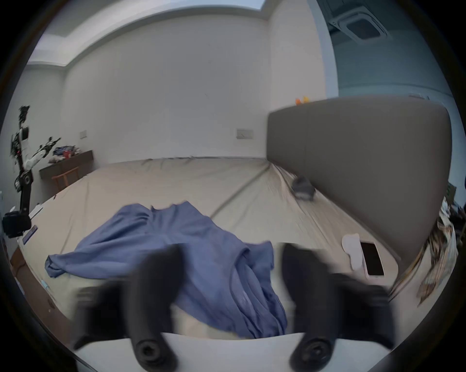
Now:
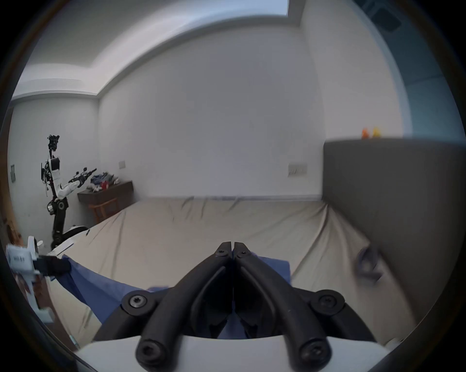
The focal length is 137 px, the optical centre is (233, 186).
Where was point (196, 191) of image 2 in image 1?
[154, 154]
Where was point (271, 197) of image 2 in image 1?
[222, 156]
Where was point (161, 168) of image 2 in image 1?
[122, 134]
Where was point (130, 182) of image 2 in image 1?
[90, 152]
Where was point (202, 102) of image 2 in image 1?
[167, 73]
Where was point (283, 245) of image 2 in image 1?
[229, 178]
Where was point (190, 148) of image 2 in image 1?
[151, 114]
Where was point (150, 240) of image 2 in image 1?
[115, 187]
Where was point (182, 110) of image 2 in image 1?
[148, 79]
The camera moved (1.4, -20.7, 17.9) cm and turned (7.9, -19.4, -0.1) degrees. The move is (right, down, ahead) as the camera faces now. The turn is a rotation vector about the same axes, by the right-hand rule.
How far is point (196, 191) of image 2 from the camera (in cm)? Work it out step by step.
Same point in image 1: (154, 154)
Lens distortion: too large to triangulate
Depth by eye ≈ 140.1 cm
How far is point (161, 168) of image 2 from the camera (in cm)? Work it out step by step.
Same point in image 1: (122, 134)
Lens distortion: too large to triangulate
Depth by eye ≈ 142.7 cm
